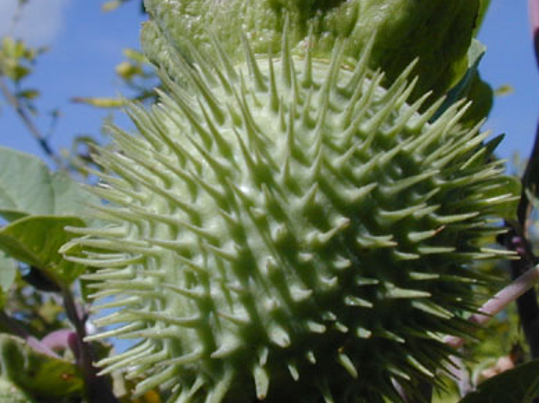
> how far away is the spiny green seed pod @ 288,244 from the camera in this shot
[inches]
Approx. 6.6 inches.
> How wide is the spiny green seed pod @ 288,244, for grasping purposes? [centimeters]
Approx. 5.5 centimeters.
